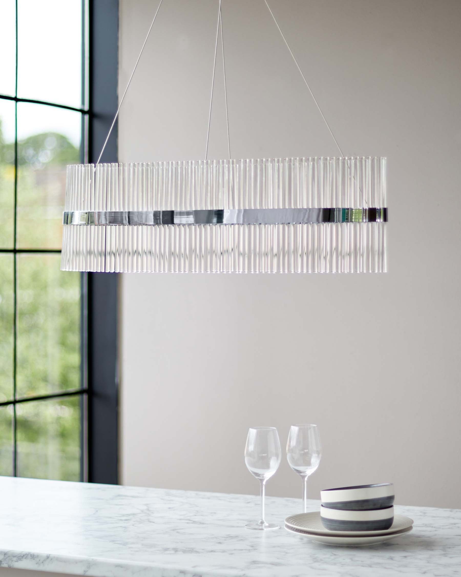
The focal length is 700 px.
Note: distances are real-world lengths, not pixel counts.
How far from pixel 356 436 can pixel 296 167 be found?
204cm

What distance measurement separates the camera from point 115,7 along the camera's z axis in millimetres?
3809

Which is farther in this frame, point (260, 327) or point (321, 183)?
point (260, 327)

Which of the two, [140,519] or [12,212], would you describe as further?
[12,212]

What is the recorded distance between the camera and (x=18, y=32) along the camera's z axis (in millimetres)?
3408

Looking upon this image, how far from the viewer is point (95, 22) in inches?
152

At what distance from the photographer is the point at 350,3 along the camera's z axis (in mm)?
3406

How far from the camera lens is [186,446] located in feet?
12.0

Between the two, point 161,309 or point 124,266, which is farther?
point 161,309

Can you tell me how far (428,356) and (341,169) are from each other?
186cm

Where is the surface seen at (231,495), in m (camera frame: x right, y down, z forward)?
(0.00, 0.61, 2.06)

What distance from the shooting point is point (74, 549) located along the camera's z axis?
156 cm

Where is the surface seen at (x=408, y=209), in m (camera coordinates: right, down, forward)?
(0.85, -0.38, 3.32)

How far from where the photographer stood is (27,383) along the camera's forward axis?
11.5 ft

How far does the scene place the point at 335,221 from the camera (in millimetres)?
1652

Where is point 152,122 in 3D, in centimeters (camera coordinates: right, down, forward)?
(-42, -88, 373)

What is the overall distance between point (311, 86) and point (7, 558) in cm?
264

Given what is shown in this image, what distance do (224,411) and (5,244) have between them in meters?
1.37

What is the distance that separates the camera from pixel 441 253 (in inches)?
129

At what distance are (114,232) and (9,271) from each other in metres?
1.79

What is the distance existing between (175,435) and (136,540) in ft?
6.81
